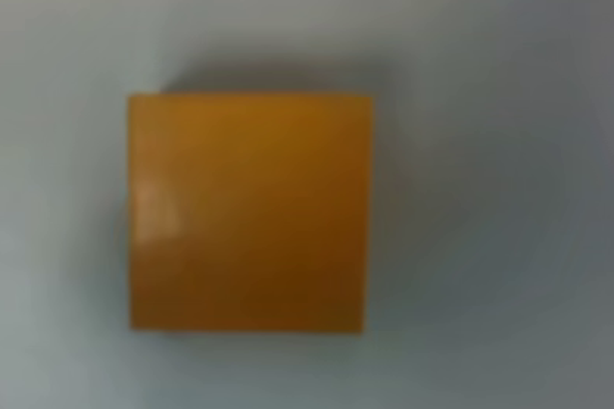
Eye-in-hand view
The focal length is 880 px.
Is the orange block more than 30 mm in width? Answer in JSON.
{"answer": true}

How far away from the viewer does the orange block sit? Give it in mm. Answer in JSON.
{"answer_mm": 157}

